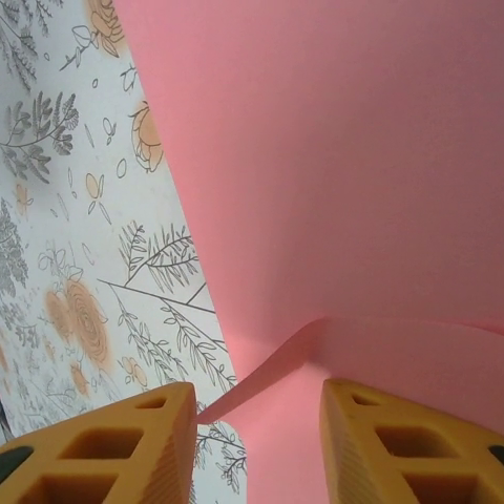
<question>Find: distance between gripper tips and the salmon-pink paper sheet at (380, 158). (Unit: inches)</question>
<answer>2.3in.</answer>
